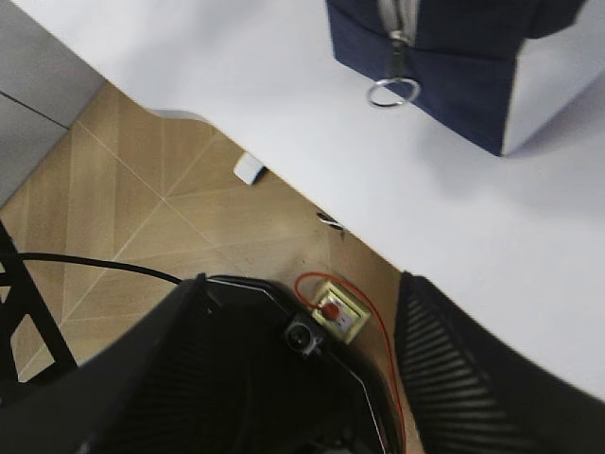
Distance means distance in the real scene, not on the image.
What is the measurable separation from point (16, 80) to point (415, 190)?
131.8cm

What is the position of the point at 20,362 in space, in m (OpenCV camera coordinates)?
(-0.792, 0.426, 1.302)

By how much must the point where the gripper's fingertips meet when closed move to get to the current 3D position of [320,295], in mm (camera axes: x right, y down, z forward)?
(40, 177, 974)

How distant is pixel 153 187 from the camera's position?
51.96 inches

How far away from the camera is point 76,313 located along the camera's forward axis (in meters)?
1.27

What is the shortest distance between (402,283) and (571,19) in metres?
0.15

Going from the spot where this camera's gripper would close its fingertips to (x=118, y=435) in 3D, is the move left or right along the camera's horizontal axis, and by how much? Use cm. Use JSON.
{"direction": "left", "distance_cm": 2.5}

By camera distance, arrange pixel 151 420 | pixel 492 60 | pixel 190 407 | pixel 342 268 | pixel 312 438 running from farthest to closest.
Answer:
pixel 342 268 → pixel 312 438 → pixel 492 60 → pixel 190 407 → pixel 151 420

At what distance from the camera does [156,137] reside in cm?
136.0

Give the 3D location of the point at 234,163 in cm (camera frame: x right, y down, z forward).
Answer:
(-19.1, -12.8, 126.6)

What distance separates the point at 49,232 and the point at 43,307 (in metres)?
0.99

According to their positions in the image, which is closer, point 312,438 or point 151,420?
point 151,420

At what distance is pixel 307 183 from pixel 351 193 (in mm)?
33

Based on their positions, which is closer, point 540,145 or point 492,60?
point 492,60

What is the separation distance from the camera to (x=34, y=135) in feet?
4.59

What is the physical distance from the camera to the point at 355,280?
110.3 cm

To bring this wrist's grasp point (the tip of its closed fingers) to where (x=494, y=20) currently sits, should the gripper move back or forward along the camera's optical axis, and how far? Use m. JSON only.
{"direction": "forward", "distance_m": 0.077}

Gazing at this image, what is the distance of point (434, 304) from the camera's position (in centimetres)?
9.9

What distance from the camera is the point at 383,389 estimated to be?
1016mm

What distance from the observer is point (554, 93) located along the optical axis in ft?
1.00

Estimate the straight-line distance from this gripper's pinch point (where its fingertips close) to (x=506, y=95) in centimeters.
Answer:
17.6

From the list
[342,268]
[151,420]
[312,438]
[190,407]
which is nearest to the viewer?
[151,420]

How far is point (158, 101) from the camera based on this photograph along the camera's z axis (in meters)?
0.39

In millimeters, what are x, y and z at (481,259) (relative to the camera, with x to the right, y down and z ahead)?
(111, 31, 292)

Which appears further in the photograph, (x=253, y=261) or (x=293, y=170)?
(x=253, y=261)

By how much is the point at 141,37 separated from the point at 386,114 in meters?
0.23

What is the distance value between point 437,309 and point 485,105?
0.19 meters
